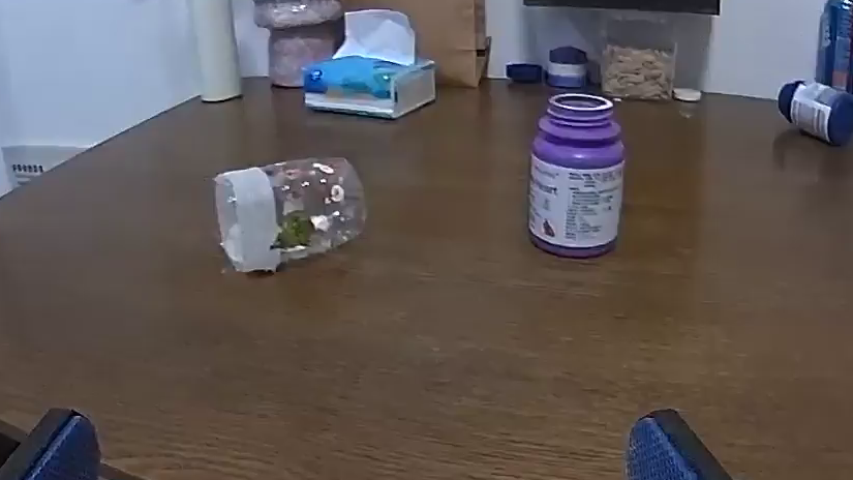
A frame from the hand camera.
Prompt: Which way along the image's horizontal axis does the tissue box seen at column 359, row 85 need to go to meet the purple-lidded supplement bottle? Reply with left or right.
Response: Right

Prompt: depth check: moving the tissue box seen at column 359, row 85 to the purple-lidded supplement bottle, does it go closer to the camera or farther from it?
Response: Closer

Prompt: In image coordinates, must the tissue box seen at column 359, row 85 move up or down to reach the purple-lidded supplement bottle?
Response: Down

